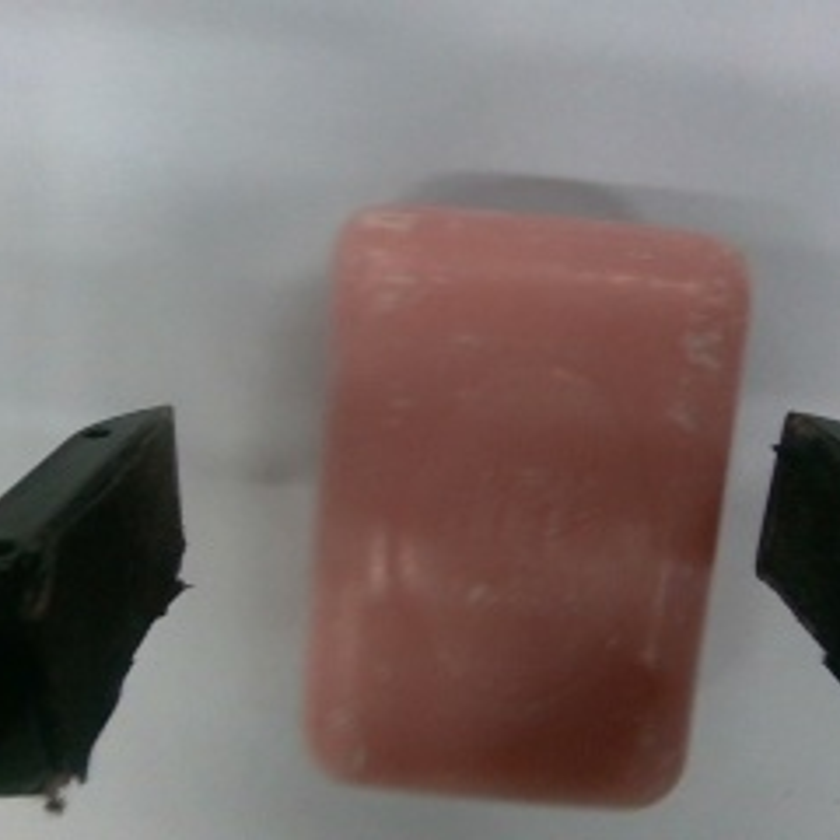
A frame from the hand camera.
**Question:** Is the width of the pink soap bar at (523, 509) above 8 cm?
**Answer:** No

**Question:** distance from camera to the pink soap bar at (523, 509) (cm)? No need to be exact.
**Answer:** 9

